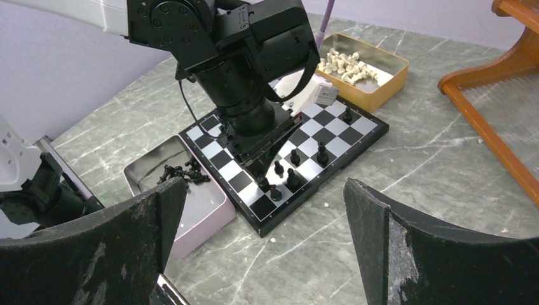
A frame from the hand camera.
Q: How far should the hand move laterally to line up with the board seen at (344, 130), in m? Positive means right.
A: 0.125
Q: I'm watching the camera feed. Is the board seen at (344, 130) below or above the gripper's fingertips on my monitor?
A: above
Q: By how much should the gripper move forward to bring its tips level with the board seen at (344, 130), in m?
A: 0.252
